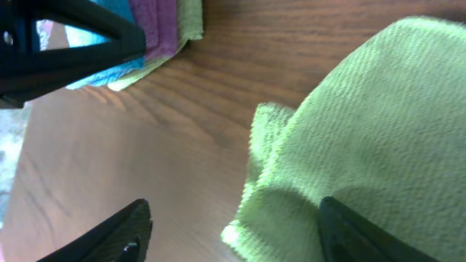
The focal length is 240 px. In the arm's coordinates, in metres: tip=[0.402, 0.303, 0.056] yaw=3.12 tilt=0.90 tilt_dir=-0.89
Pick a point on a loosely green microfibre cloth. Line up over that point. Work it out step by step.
Loosely green microfibre cloth: at (366, 148)
Where the gripper would land: (230, 216)
Gap right in the picture ≈ 0.047 m
Gap up in the picture ≈ 0.026 m
Picture right, in the arm's axes = (cos(yaw), sin(yaw)) = (cos(3.12), sin(3.12)) = (-1.000, 0.022)
Picture up, in the arm's axes = (-sin(yaw), cos(yaw)) = (-0.022, -1.000)
Move = gap right * picture right + gap up * picture up = 0.047 * (-1.000, 0.022) + 0.026 * (-0.022, -1.000) = (-0.048, -0.025) m
Goal = tip + move = (0.402, 0.303) + (-0.048, -0.025) = (0.354, 0.278) m
Distance to move = sqrt((-0.048)^2 + (-0.025)^2) = 0.054 m
Already lined up (within 0.02 m)? 0.054 >= 0.02, so no
